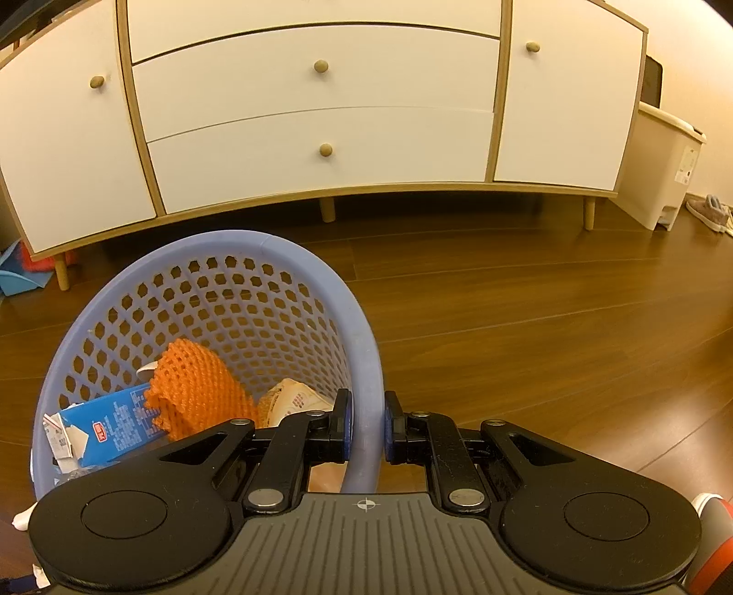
Question: What's the additional depth of point (599, 238) compared with point (520, 120)? Answer in a sentence.
Answer: Measured from the camera, point (599, 238) sits behind point (520, 120) by 20.1 cm.

Question: Need depth of point (451, 318) from the camera. Answer in a sentence.
Answer: Point (451, 318) sits 50.5 cm from the camera.

Question: i need the depth for point (480, 218)
Answer in a sentence.
Answer: As far as I can tell, point (480, 218) is 72.8 cm from the camera.

Question: Length of the straight line joining point (599, 238) and point (451, 318)? Tell me briefly.
Answer: Straight-line distance, point (599, 238) to point (451, 318): 54.0 cm.

Question: Which object, point (540, 187) or point (535, 60), has more distance to the camera? Answer in a sentence.
Answer: In this photo, of point (540, 187) and point (535, 60), the more distant one is point (540, 187).

Question: Less than 130 cm from the camera: is that where point (399, 295) is?
Answer: yep

Question: how far point (540, 187) from point (480, 218)
Answer in a sentence.
Answer: The 3D distance between point (540, 187) and point (480, 218) comes to 16.2 cm.

